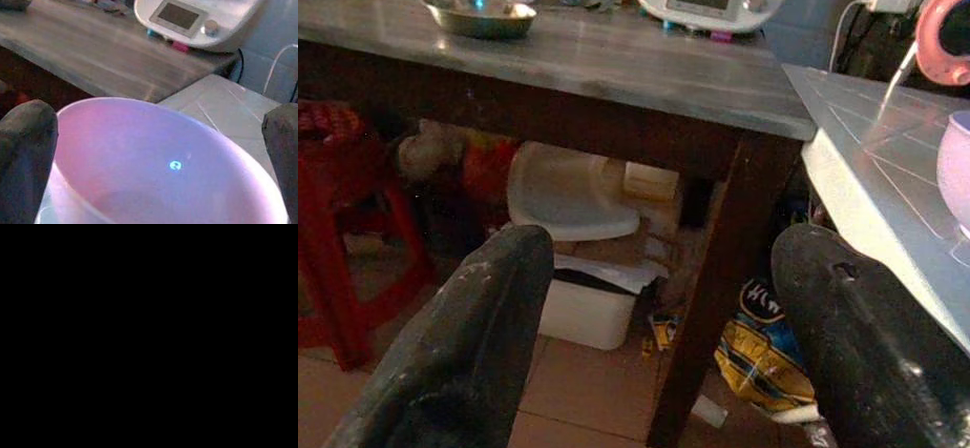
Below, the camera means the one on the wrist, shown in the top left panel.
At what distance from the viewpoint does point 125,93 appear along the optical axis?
17.38 inches

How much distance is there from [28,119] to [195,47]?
71.1 cm

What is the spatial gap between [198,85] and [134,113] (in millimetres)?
358

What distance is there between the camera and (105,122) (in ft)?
0.756

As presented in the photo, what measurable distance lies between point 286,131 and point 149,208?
167 millimetres

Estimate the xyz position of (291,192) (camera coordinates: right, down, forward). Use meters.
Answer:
(0.038, 0.021, 0.087)

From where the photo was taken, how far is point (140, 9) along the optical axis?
2.713ft

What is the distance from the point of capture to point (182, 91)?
1.715 feet

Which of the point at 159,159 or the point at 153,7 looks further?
the point at 153,7

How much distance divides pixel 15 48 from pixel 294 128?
47.8 centimetres

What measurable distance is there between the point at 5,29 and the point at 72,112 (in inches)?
15.13

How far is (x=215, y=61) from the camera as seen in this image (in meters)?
0.753

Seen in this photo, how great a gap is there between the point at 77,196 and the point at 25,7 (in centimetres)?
59.0

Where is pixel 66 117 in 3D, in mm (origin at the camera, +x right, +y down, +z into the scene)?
(-52, 3, 198)

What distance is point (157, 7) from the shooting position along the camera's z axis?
820 mm

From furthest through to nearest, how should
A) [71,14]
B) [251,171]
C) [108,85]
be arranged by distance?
[71,14]
[108,85]
[251,171]

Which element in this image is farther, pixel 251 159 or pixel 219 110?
pixel 219 110

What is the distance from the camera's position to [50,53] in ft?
1.592

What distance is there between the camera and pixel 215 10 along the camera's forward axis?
0.783m

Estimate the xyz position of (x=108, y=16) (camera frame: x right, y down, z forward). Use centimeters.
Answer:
(-11.2, -26.1, 86.3)

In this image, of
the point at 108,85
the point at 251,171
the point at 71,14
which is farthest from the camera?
the point at 71,14

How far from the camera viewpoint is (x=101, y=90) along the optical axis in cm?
43.1

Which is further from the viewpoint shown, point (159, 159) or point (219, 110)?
point (219, 110)
